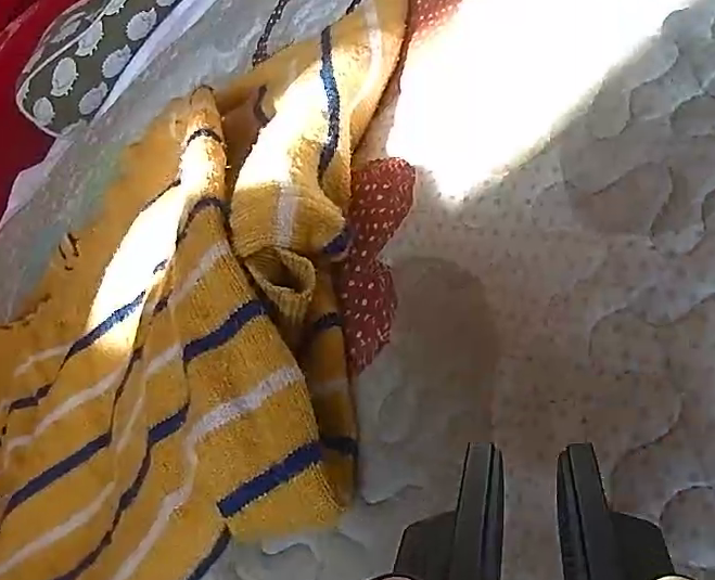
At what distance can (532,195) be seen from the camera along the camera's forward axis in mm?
179

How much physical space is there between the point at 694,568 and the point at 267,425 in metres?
0.109

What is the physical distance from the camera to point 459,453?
0.522 feet

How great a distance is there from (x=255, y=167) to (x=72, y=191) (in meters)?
0.458

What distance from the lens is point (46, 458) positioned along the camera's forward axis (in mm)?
258

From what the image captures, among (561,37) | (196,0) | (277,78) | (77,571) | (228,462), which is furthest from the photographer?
(196,0)

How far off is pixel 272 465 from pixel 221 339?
1.46 inches

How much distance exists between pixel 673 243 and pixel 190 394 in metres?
0.134

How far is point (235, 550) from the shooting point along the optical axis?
0.206 m

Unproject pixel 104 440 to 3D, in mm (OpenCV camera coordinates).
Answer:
(-101, 57, 244)

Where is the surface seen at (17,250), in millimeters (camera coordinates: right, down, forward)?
(-383, -41, 674)

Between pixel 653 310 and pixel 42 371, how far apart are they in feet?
0.963

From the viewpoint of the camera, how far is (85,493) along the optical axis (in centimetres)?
24.1

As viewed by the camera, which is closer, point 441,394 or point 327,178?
point 441,394

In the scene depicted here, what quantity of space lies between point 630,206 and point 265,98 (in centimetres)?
18.8

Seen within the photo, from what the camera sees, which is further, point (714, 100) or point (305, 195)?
point (305, 195)

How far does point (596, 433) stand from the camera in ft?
0.437

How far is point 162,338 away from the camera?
207 millimetres

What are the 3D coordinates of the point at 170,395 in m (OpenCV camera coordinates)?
(-0.058, 0.031, 0.197)

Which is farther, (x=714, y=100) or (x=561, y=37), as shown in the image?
(x=561, y=37)

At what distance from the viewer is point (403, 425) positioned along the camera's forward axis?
0.581 feet

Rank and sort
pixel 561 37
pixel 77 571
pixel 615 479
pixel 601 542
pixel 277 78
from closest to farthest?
pixel 601 542 → pixel 615 479 → pixel 561 37 → pixel 77 571 → pixel 277 78

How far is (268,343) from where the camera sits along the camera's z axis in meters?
0.178
